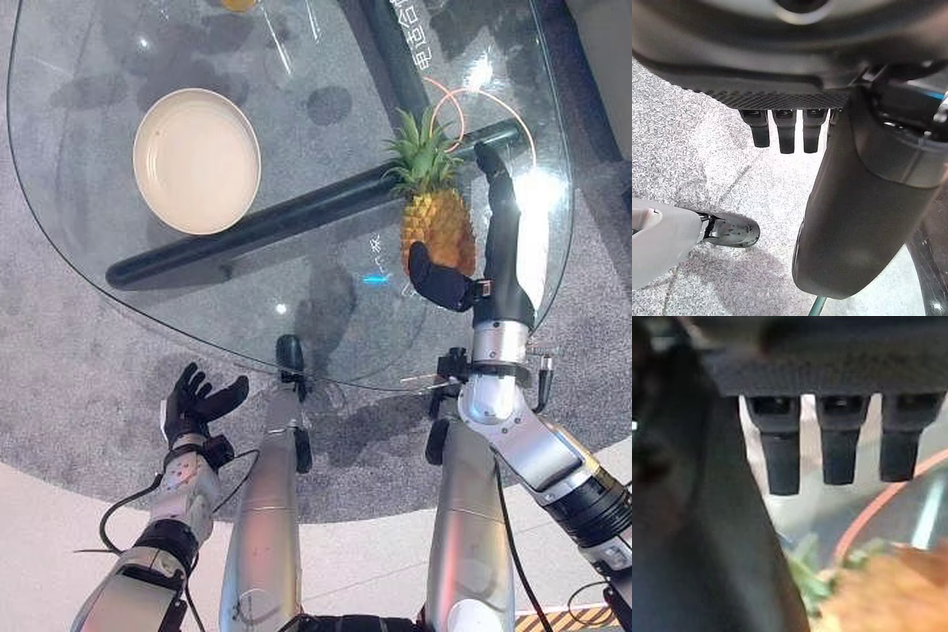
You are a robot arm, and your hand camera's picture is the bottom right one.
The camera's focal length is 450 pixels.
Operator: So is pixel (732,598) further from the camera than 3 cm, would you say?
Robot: Yep.
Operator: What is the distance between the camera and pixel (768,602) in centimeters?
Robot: Somewhere near 7.3 cm.
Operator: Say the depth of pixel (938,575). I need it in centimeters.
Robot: I'd say 15.6 cm.
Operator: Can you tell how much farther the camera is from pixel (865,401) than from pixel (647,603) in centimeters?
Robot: About 6.8 cm further away.
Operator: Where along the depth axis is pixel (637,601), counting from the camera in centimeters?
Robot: It's 6.0 cm away.
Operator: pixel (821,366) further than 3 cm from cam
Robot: Yep.
